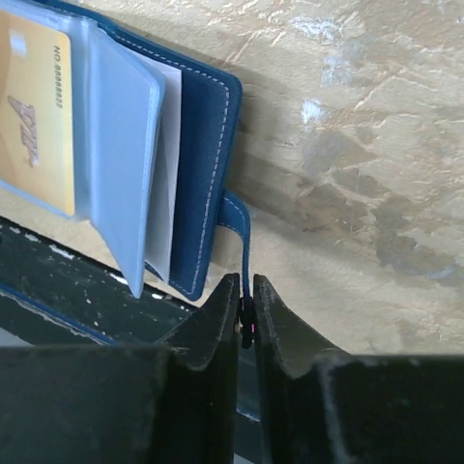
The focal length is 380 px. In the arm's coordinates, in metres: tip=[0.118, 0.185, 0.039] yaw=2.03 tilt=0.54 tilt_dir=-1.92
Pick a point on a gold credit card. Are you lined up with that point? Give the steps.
Gold credit card: pixel (24, 55)
Going straight down, the gripper lands at: (273, 246)
Gap right in the image ≈ -0.103 m
Gap up in the image ≈ 0.080 m
Image right, in the arm's axes = (cos(yaw), sin(yaw)) = (cos(2.03), sin(2.03)) = (-0.443, 0.896)
Image up, in the arm's axes = (-sin(yaw), cos(yaw)) = (-0.896, -0.443)
Move = gap right * image right + gap up * image up = -0.103 * (-0.443, 0.896) + 0.080 * (-0.896, -0.443) = (-0.026, -0.128) m
New position = tip + move = (0.118, 0.185) + (-0.026, -0.128) = (0.092, 0.057) m
Length of the move = sqrt((-0.026)^2 + (-0.128)^2) = 0.131 m
Lined up (within 0.02 m)? 0.131 >= 0.02, so no
